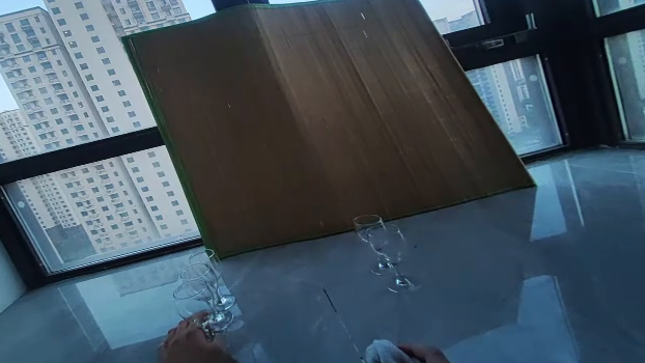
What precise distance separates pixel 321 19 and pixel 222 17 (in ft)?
0.903

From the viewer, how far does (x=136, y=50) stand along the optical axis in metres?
0.728

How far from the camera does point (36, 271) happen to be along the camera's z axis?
877mm

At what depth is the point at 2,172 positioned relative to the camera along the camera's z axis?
2.491 ft

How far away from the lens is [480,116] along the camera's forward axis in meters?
0.962

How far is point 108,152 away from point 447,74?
101.7 centimetres

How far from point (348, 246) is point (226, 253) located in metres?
0.300

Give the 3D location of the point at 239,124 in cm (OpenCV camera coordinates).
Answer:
(-21.2, -19.2, 77.5)

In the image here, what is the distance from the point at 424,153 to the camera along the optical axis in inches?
35.77

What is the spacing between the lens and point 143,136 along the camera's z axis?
83.5 centimetres

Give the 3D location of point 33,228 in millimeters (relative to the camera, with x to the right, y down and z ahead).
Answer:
(-921, 208, 887)

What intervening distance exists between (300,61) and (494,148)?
599 mm

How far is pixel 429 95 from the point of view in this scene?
927 mm

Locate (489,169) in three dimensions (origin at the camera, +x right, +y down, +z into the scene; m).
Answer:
(0.410, -0.050, 0.950)

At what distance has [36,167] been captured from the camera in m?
0.800

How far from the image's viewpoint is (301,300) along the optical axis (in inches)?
24.73
